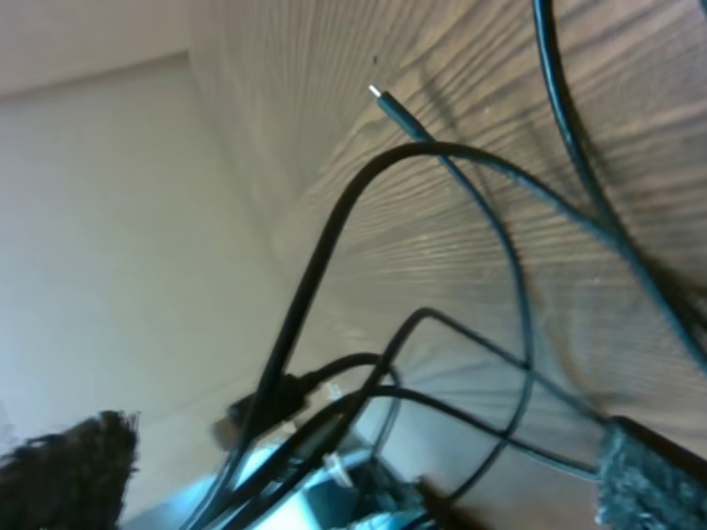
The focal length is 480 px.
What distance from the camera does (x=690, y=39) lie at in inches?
4.24

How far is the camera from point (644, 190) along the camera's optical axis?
0.14m

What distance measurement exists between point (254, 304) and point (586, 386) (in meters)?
0.81

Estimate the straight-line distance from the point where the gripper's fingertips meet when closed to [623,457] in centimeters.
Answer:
4.7

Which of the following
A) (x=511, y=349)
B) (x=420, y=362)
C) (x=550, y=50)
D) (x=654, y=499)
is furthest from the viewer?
(x=420, y=362)

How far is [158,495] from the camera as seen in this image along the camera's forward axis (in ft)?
2.90

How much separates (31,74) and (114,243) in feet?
0.99

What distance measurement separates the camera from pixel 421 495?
0.55m

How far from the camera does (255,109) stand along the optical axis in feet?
1.85

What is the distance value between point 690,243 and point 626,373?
0.07m

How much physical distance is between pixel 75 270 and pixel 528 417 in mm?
858

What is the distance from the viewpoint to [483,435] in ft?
1.10

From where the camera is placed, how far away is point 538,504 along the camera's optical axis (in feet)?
0.99

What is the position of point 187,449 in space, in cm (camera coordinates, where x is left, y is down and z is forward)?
(30.7, 34.4, 90.1)

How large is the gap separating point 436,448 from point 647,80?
1.352ft

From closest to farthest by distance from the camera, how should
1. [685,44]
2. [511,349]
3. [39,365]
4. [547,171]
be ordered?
[685,44] → [547,171] → [511,349] → [39,365]

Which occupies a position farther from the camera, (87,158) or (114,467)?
(87,158)

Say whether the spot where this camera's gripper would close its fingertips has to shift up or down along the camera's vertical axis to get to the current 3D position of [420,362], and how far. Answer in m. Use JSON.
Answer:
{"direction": "down", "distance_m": 0.047}

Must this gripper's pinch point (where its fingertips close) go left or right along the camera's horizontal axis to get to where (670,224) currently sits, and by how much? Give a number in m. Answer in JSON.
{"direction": "right", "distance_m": 0.087}

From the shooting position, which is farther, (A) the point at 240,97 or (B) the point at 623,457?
(A) the point at 240,97

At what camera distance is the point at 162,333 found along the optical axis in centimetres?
90.4

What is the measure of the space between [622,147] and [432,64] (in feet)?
0.32

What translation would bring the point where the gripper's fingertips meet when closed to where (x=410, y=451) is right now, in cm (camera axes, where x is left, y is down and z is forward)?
(-6.6, 19.5, 49.3)

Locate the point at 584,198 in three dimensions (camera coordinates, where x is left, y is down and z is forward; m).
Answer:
(-0.078, -0.023, 0.158)

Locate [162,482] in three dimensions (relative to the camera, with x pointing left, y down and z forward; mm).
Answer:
(348, 397, 886)

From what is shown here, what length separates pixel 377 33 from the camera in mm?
237

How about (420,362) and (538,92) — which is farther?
(420,362)
